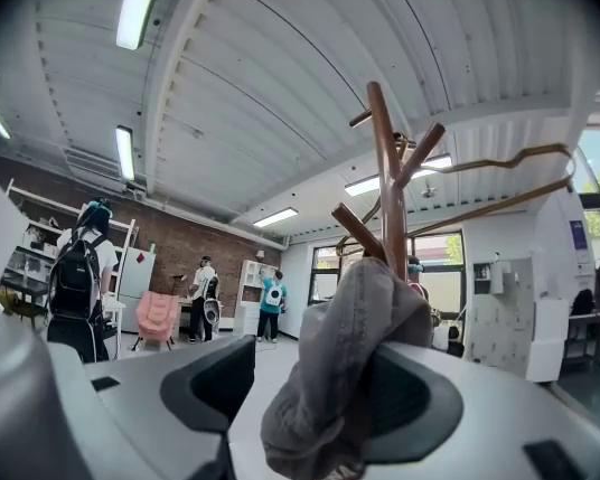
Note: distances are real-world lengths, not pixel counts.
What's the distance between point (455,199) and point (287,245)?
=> Roughly 4.33 m in a straight line.
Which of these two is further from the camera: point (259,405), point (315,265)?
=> Point (315,265) is deeper.
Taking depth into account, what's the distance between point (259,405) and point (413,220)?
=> About 3.75 m, straight-line.
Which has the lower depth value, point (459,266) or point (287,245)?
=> Point (459,266), by the look of it.
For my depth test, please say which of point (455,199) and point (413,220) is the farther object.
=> It's point (413,220).
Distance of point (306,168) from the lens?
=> Looks like 2.31 m.
